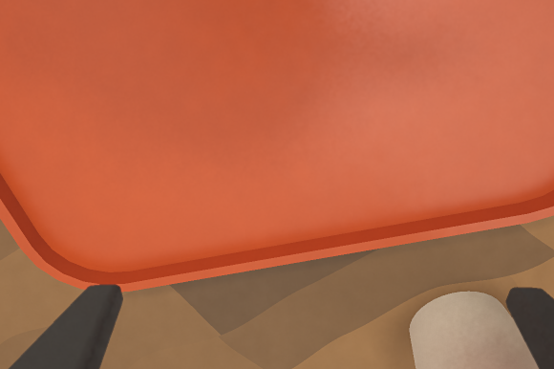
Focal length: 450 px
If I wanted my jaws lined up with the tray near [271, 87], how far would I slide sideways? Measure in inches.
left by 0.4 inches
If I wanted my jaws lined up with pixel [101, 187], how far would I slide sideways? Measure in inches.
left by 3.6 inches
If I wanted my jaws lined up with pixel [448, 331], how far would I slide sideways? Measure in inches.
right by 3.2 inches
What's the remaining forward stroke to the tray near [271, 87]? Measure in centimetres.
around 10.3 centimetres
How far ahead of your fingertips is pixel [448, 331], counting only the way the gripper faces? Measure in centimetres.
around 8.3 centimetres
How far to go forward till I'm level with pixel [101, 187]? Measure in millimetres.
around 101 millimetres
